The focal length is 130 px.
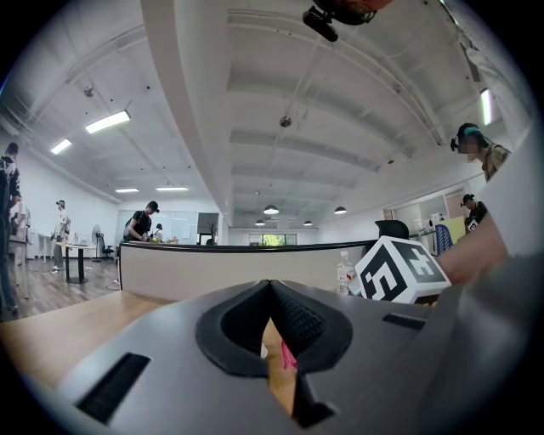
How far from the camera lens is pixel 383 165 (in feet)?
11.787

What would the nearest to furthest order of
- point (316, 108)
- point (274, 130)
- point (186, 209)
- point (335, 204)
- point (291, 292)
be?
point (291, 292) < point (316, 108) < point (274, 130) < point (186, 209) < point (335, 204)

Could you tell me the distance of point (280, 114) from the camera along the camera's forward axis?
2286 mm

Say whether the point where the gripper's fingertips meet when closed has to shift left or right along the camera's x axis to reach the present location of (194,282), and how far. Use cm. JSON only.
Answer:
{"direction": "left", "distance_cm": 35.2}

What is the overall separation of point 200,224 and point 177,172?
203.7 centimetres

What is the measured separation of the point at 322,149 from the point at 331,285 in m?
3.877

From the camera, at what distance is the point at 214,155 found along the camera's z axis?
1944 millimetres

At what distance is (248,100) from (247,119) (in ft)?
1.538

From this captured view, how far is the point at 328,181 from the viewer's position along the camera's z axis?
4.761m

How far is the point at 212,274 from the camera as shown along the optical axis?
53.7cm

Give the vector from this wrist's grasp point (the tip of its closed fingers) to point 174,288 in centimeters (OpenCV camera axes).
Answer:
(-44.8, 27.6, 36.7)

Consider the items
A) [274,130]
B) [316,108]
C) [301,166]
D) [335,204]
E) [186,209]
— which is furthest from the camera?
[335,204]

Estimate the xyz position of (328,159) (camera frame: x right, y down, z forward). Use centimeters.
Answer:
(189.1, -186.8, 362.3)

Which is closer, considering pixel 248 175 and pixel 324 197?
pixel 248 175

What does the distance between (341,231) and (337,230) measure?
20.5 cm

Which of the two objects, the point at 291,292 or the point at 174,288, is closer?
the point at 291,292

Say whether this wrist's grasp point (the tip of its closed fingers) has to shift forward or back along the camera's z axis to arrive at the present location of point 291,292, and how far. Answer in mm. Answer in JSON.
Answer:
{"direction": "back", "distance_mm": 33}

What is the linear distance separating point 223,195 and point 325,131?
320.5 centimetres

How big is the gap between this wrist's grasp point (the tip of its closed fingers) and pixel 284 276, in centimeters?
55.3

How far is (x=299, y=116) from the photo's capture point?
2.321m

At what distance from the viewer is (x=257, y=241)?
5724mm

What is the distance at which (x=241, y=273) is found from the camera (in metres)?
0.568

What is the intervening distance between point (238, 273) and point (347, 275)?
0.474m

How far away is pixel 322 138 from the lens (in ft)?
9.526

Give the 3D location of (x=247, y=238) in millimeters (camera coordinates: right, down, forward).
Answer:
(-946, 913, 5717)

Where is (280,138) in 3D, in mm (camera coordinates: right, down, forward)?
(293, -2034, 2961)
